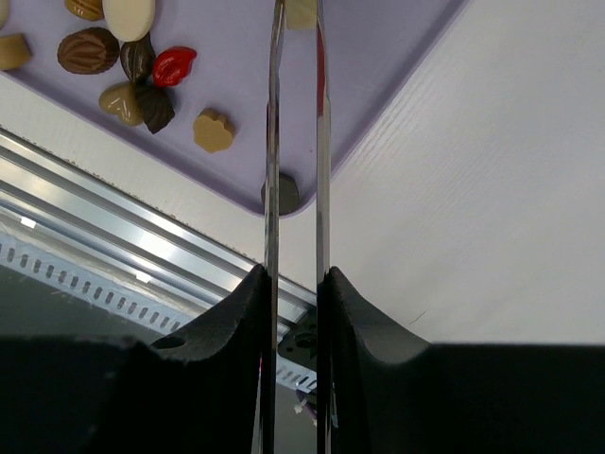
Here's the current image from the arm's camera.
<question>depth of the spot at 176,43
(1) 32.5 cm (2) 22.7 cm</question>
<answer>2</answer>
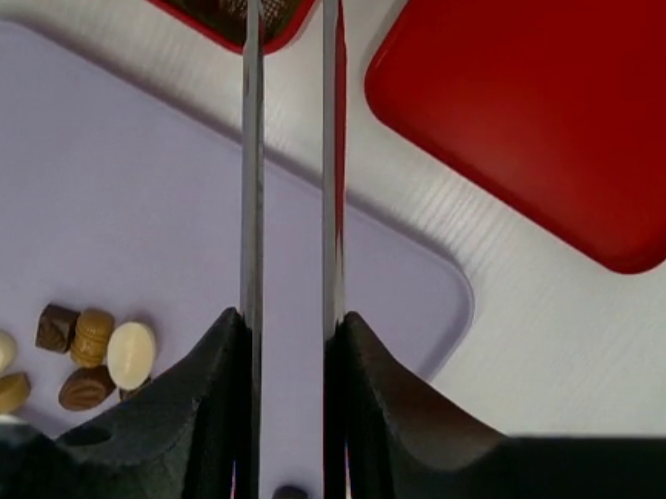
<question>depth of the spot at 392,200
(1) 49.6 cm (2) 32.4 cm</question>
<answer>2</answer>
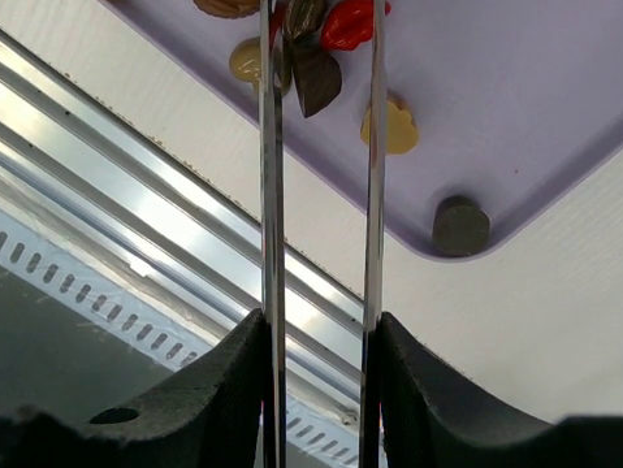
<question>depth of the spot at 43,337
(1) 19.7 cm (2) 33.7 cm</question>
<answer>2</answer>
